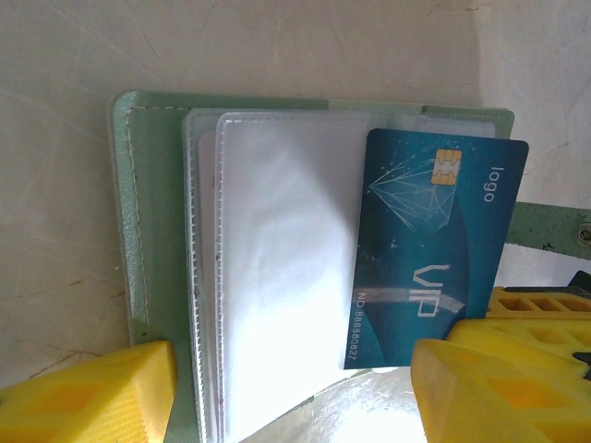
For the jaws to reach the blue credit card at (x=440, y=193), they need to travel 5 cm right, 3 cm up and 4 cm forward.
